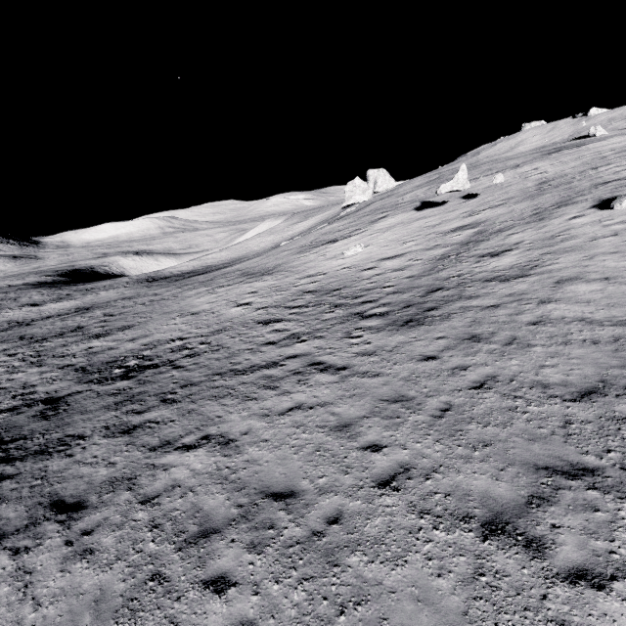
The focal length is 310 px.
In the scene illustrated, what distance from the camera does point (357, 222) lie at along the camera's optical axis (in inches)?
1610

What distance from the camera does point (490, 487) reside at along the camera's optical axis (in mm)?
6090

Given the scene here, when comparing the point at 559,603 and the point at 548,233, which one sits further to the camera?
the point at 548,233

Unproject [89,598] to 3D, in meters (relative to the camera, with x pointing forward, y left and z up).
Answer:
(5.87, 4.19, -5.35)

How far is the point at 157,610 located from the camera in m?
5.40

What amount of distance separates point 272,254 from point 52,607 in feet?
129

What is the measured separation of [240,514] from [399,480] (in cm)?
355

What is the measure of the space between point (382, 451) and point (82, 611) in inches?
256

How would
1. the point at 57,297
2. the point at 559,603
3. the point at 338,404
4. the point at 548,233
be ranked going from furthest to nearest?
the point at 57,297 → the point at 548,233 → the point at 338,404 → the point at 559,603

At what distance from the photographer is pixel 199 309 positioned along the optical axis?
2633cm

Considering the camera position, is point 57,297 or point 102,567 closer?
point 102,567

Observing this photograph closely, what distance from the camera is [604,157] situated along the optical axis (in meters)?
27.2

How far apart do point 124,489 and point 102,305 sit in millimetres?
41292

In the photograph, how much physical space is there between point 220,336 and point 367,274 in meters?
10.7

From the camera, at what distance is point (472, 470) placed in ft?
21.4

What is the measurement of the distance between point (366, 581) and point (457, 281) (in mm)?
14279

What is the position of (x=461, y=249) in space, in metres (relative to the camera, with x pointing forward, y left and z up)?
(20.16, -9.54, 4.06)

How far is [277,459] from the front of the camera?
8180mm

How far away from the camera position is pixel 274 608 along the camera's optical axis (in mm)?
5039

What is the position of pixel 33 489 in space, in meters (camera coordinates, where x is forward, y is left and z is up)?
(9.18, 8.19, -5.18)

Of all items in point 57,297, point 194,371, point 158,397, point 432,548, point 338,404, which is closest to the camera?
point 432,548

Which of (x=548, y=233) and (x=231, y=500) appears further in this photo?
(x=548, y=233)

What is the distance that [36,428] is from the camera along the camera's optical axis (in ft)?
41.6
